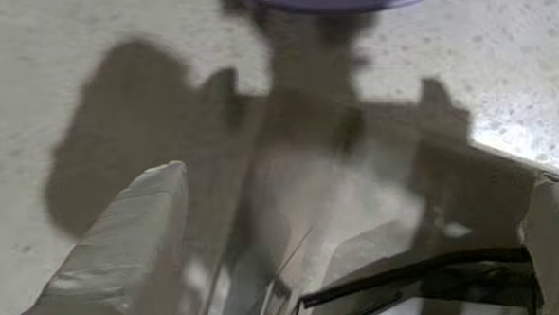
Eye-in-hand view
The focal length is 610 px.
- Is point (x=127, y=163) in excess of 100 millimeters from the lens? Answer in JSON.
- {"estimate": true}
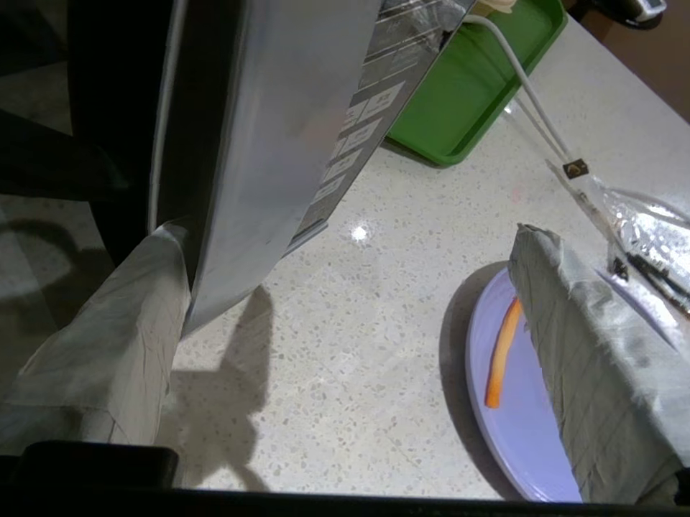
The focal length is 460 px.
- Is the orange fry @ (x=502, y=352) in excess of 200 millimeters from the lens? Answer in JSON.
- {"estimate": true}
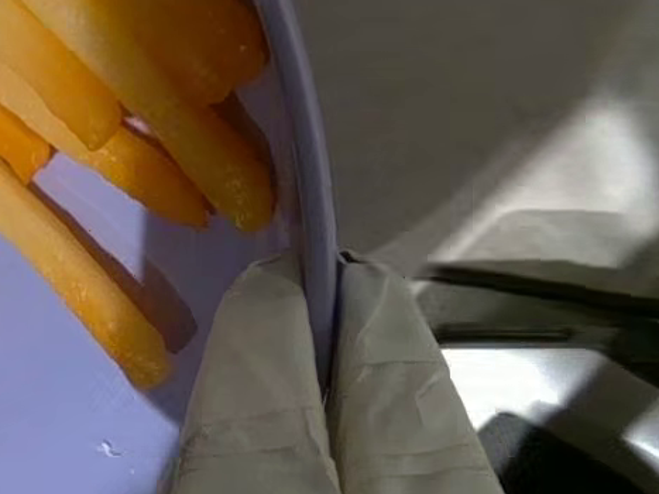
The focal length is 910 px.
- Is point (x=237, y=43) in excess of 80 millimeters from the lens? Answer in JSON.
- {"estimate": true}
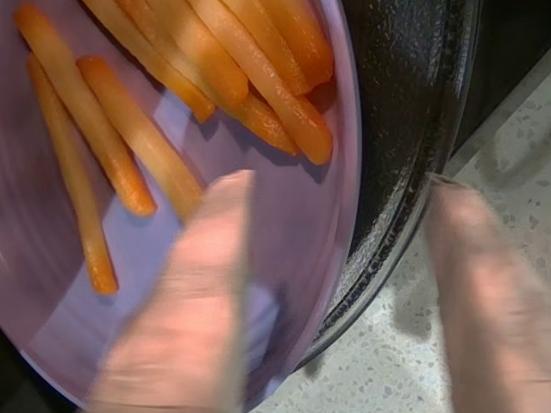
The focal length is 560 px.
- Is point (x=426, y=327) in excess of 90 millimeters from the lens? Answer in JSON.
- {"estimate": true}
